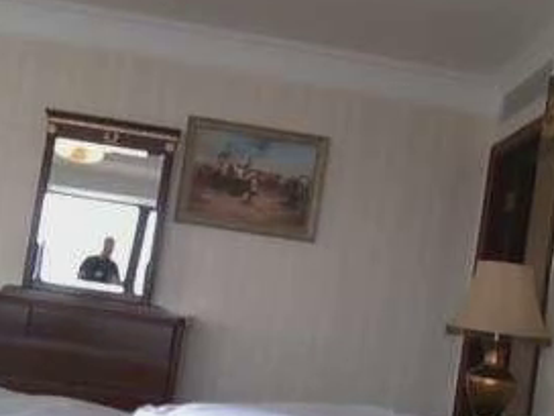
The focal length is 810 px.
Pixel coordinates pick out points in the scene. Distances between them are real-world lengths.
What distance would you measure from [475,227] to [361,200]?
66.6cm

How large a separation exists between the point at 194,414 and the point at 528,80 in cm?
336.5

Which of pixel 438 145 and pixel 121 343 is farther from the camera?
pixel 438 145

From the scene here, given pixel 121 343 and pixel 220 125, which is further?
pixel 220 125

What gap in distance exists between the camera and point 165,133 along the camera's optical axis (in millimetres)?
4417

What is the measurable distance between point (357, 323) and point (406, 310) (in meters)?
0.28

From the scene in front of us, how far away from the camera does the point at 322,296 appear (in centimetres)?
441.7

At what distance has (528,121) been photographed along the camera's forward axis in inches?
158.24

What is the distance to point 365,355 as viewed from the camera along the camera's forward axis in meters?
4.39

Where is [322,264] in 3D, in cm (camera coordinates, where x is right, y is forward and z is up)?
(25.6, 443.9, -31.4)

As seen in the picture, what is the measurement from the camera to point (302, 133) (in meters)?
4.52

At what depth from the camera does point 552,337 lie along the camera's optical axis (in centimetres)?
316.0

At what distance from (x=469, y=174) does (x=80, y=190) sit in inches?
84.58

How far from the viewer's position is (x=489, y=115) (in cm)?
458.4

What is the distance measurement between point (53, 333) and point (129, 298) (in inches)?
21.59

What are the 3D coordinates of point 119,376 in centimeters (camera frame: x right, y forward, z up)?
(-75.9, 387.0, -81.4)

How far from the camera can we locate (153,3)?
14.039ft

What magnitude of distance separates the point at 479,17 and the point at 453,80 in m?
0.83

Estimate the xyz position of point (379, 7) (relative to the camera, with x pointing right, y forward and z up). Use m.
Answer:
(0.490, 3.865, 0.941)

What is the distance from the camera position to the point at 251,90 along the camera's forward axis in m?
4.53
